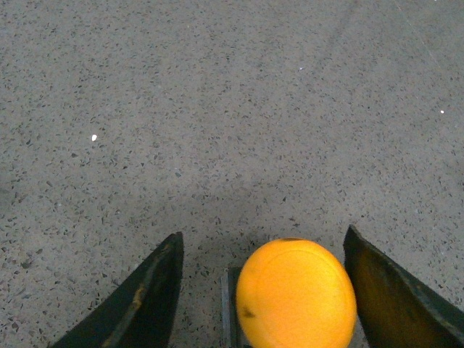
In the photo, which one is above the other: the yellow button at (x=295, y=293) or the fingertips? The fingertips.
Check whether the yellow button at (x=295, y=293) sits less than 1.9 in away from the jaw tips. Yes.
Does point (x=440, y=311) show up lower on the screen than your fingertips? Yes.
